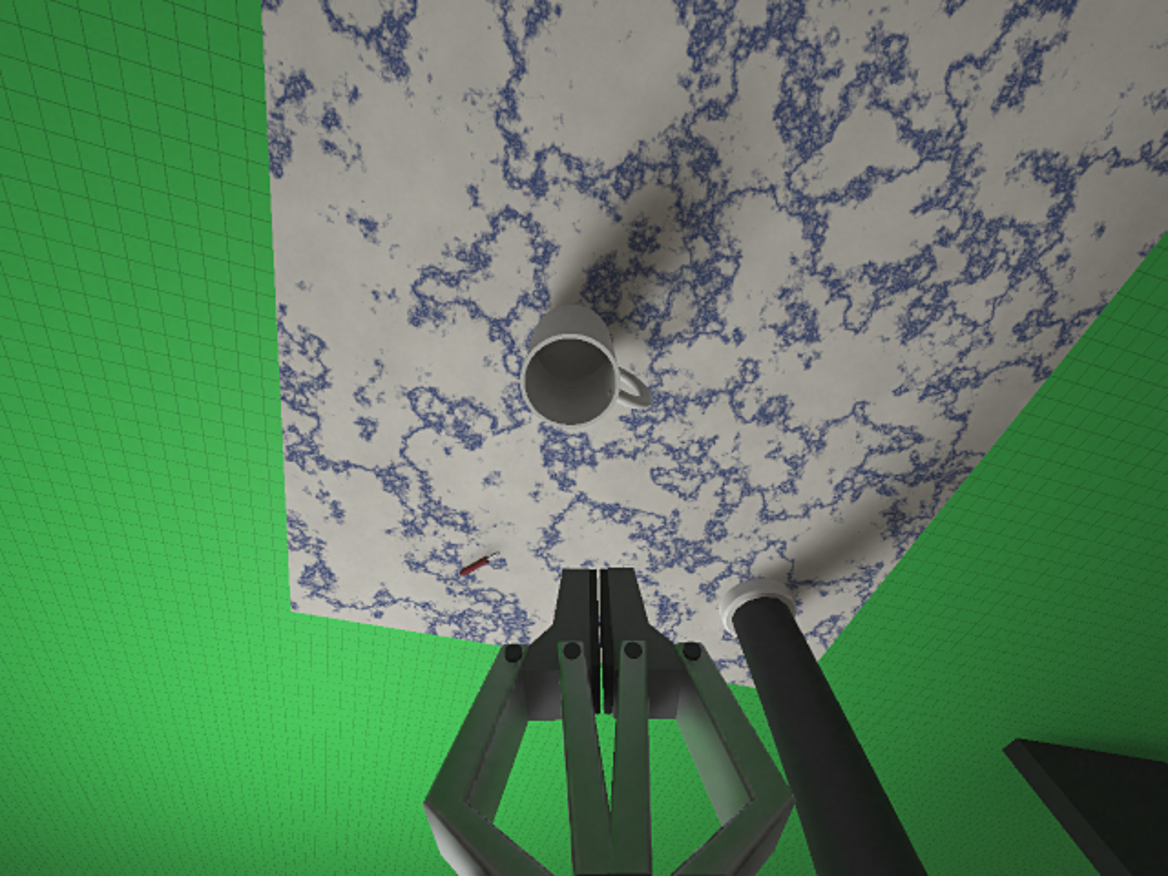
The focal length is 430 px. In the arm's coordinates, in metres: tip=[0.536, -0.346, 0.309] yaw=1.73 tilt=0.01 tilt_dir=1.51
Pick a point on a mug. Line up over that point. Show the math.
Mug: at (575, 371)
Where the gripper would land: (584, 351)
Offset right in the image: about -0.007 m
Offset up in the image: about -0.018 m
Image right, in the arm's axes = (cos(yaw), sin(yaw)) = (cos(1.73), sin(1.73)) = (-0.159, 0.987)
Image up, in the arm's axes = (-sin(yaw), cos(yaw)) = (-0.987, -0.159)
Move = offset right * image right + offset up * image up = -0.007 * (-0.159, 0.987) + (-0.018) * (-0.987, -0.159) = (0.019, -0.004) m
New position = tip + move = (0.536, -0.346) + (0.019, -0.004) = (0.555, -0.350) m
Distance to move = sqrt(0.019^2 + (-0.004)^2) = 0.019 m
Already lined up (within 0.02 m)? 0.019 < 0.02, so yes
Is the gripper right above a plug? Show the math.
Plug: at (479, 564)
Where the gripper would land: (584, 351)
Offset right in the image: about -0.123 m
Offset up in the image: about -0.248 m
Image right, in the arm's axes = (cos(yaw), sin(yaw)) = (cos(1.73), sin(1.73)) = (-0.159, 0.987)
Image up, in the arm's axes = (-sin(yaw), cos(yaw)) = (-0.987, -0.159)
Move = offset right * image right + offset up * image up = -0.123 * (-0.159, 0.987) + (-0.248) * (-0.987, -0.159) = (0.264, -0.082) m
New position = tip + move = (0.536, -0.346) + (0.264, -0.082) = (0.800, -0.428) m
Distance to move = sqrt(0.264^2 + (-0.082)^2) = 0.276 m
Lined up (within 0.02 m)? 0.276 >= 0.02, so no
